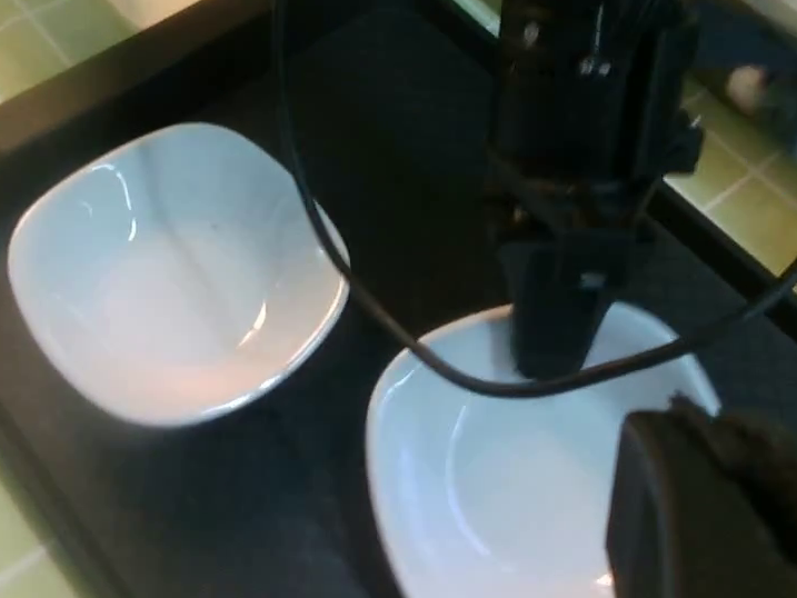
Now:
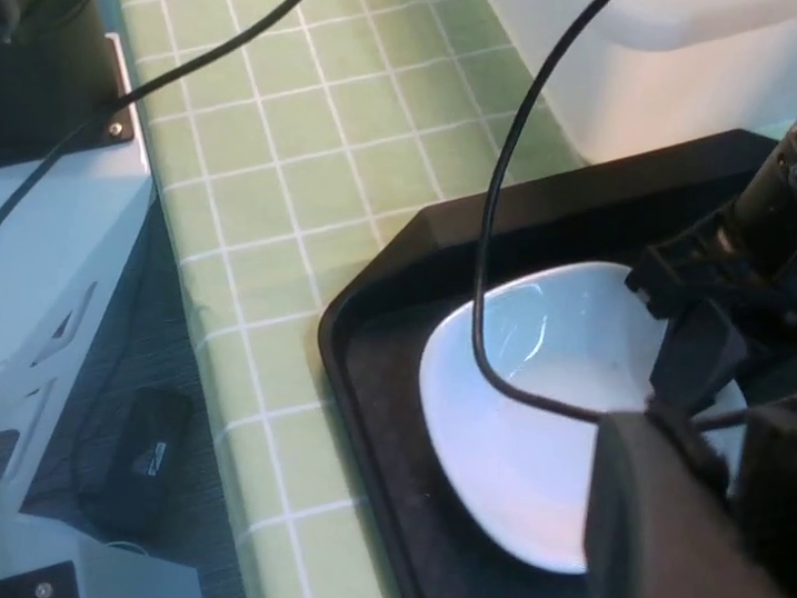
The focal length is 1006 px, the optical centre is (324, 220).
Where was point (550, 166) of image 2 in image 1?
[106, 40]
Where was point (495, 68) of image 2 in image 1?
out of view
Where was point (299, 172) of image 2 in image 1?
out of view
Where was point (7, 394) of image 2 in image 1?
out of view
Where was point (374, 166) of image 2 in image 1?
out of view
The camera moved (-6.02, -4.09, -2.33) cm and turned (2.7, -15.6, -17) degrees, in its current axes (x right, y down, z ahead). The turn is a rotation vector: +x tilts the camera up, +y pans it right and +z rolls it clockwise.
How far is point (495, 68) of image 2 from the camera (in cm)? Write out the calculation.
In image 1: out of view, so can't triangulate
Depth ≈ 56.5 cm
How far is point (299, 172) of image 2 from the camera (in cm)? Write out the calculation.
In image 1: out of view, so can't triangulate
Depth ≈ 53.3 cm
